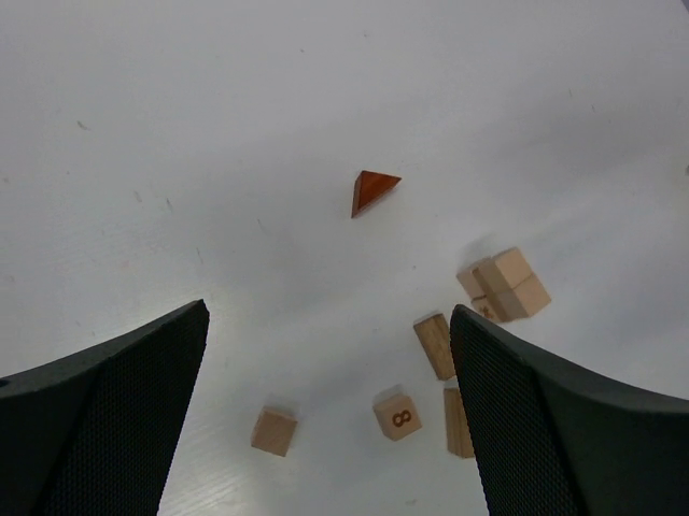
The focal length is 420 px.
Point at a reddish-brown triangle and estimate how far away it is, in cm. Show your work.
Pixel: (371, 185)
Edge pixels: (360, 175), (377, 199)
Span in pixels = √((377 − 360)² + (199 − 175)²) = 29 px
True span ≈ 2.9 cm
Distance = focal length × true span ÷ span in pixels = 420 × 2.9 ÷ 29 = 42.0 cm
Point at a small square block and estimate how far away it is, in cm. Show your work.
Pixel: (395, 413)
Edge pixels: (388, 399), (406, 435)
Span in pixels = √((406 − 388)² + (435 − 399)²) = 40 px
True span ≈ 3.4 cm
Distance = focal length × true span ÷ span in pixels = 420 × 3.4 ÷ 40 = 35.7 cm
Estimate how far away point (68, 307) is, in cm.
35.8
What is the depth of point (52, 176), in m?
0.379
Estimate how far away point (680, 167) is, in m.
0.559
